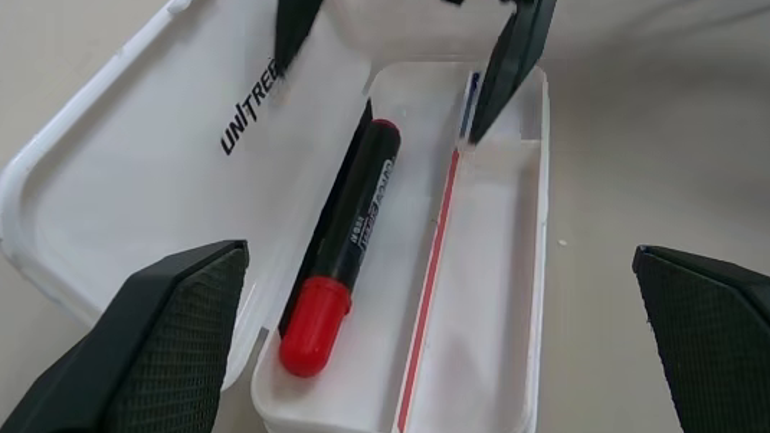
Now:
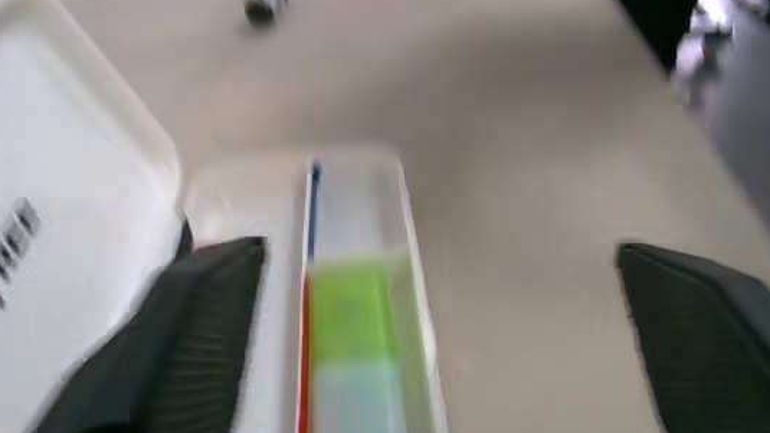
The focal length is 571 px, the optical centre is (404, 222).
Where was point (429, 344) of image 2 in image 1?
[543, 215]
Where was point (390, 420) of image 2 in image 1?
[501, 259]
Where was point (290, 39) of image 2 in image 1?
out of view
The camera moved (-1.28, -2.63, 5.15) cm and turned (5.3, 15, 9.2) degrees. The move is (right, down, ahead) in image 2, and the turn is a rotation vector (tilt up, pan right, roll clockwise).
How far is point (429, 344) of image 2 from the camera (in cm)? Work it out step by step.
In image 1: (543, 215)
Lens distortion: small
With the camera's turn undone = (543, 215) rotated by (-5.3, -15, -9.2) degrees = (393, 258)
Disparity in y = 258 - 344 = -86 px
Pixels from centre = 258 - 222 = 36 px
Depth = (focal length * move down - pixels from centre * move ahead) / disparity = (571 * (-2.63) - 36 * 5.15) / (-86) = (-1501.73 - 185.4) / (-86) = -1687.13 / (-86) = 19.6 cm
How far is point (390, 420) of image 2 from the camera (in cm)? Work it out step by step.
In image 1: (501, 259)
Lens distortion: small
With the camera's turn undone = (501, 259) rotated by (-5.3, -15, -9.2) degrees = (360, 308)
Disparity in y = 308 - 420 = -112 px
Pixels from centre = 308 - 222 = 86 px
Depth = (focal length * move down - pixels from centre * move ahead) / disparity = (571 * (-2.63) - 86 * 5.15) / (-112) = (-1501.73 - 442.9) / (-112) = -1944.63 / (-112) = 17.4 cm
